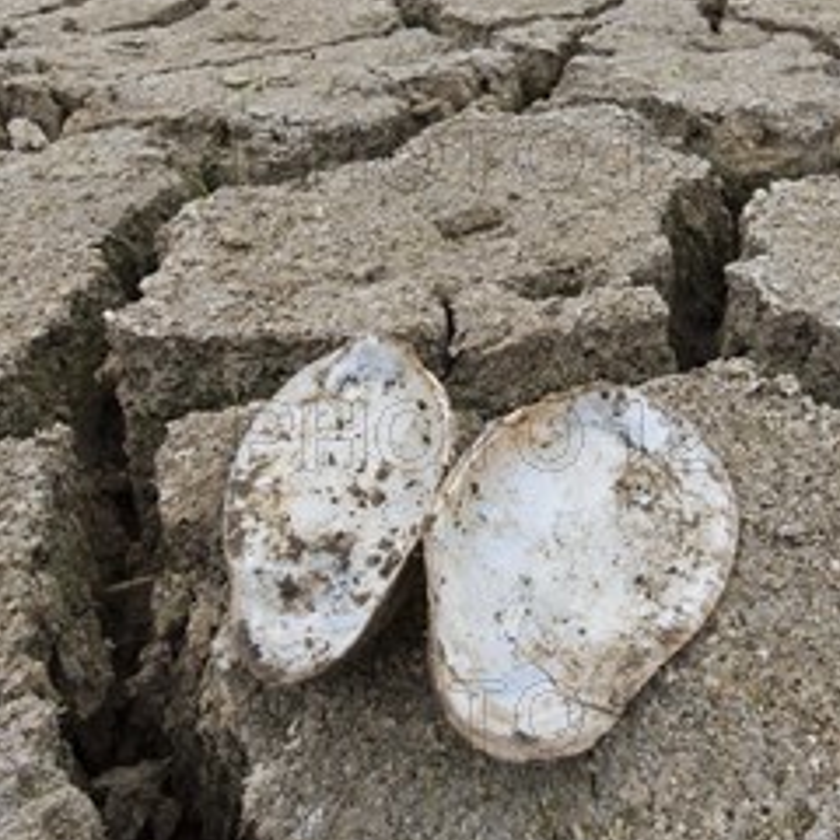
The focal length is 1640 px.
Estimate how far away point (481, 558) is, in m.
0.487
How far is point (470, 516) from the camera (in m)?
0.490
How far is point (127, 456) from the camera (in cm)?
52.9
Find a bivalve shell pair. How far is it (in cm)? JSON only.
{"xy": [495, 537], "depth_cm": 48.9}
